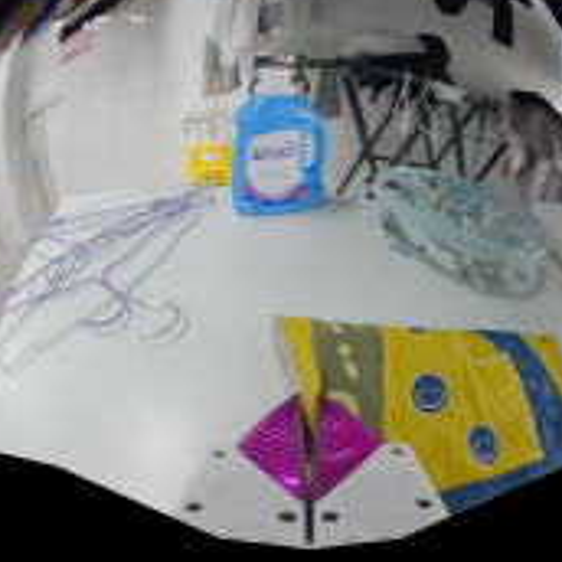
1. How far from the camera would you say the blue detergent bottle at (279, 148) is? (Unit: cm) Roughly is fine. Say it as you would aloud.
thirty-eight centimetres
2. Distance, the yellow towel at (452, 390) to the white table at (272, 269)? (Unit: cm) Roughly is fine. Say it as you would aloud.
twenty-three centimetres
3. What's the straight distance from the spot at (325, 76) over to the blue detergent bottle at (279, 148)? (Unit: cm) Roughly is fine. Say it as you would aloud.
eighty-five centimetres
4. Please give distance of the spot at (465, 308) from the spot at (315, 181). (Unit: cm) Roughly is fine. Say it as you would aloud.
thirty centimetres
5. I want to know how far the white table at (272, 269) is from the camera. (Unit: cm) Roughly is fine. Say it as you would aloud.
thirty-four centimetres
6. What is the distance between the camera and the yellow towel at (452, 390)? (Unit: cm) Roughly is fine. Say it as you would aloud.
nineteen centimetres
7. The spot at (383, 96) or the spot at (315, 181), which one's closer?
the spot at (315, 181)
